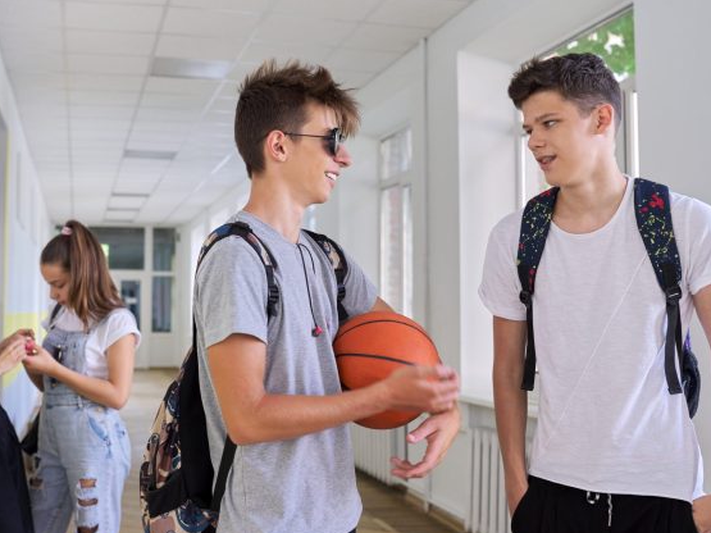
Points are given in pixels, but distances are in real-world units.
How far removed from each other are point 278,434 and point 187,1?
443cm

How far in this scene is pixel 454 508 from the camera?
5867 mm

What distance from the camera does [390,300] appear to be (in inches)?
324

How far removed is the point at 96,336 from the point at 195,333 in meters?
1.78

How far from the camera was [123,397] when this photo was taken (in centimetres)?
328

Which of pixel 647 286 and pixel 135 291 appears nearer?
pixel 647 286

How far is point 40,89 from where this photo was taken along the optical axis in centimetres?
755

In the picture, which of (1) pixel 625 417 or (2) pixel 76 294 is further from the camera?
(2) pixel 76 294

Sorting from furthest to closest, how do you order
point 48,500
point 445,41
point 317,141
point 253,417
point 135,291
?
point 135,291 → point 445,41 → point 48,500 → point 317,141 → point 253,417

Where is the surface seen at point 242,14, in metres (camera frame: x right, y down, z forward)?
(-0.74, -1.65, 5.66)

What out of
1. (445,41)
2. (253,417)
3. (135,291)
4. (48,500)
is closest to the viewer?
(253,417)

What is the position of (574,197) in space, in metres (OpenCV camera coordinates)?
(0.52, -0.16, 2.10)

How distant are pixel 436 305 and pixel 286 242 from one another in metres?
4.51

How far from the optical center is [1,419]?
2903 mm

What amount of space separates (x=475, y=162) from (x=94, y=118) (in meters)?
4.60

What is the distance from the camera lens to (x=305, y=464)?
1.61m

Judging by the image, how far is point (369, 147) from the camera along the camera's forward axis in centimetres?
847

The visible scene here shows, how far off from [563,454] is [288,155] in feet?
3.00

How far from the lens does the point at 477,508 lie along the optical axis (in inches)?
209

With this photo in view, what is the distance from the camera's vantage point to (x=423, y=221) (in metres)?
6.34

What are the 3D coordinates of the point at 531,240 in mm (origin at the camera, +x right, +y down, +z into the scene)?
(421, -63, 2110)

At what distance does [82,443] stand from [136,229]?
1847cm

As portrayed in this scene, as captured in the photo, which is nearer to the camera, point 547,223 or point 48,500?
point 547,223
